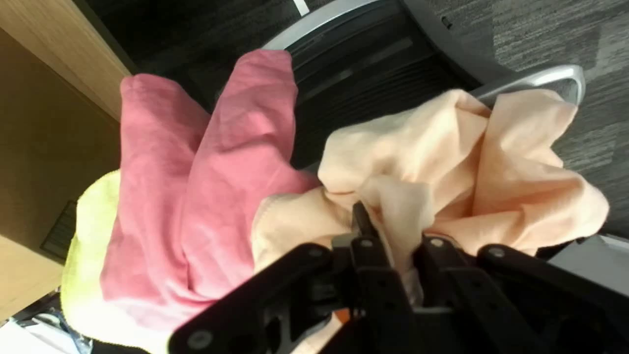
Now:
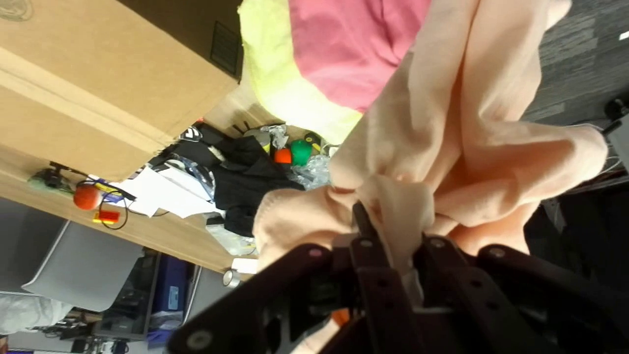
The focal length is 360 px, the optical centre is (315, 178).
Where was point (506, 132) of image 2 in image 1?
moved
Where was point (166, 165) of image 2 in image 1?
[34, 321]
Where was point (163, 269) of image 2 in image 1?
out of view
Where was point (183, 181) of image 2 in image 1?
[55, 339]
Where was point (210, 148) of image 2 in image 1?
hidden
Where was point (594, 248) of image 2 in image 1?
out of view
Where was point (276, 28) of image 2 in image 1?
[100, 233]
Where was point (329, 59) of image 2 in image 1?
[129, 291]
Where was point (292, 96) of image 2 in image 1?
[97, 318]
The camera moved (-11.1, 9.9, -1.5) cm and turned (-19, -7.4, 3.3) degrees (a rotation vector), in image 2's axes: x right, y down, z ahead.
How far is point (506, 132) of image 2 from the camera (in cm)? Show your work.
Match in image 1: it moved, so can't triangulate
Estimated depth: about 15.0 cm
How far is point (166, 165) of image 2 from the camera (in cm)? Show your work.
Match in image 1: (34, 321)
Lens distortion: small
Corrected for the turn = (34, 321) rotated by (19, 7.4, -3.3) degrees = (123, 201)
Shift in x = 123 - 166 = -43 px
Pixels from centre = 123 - 315 = -192 px
Depth = (focal length * move right - pixels from centre * move ahead) / shift = (360 * (-11.1) - (-192) * (-1.5)) / (-43) = (-3996 - 288) / (-43) = -4284 / (-43) = 99.6 cm
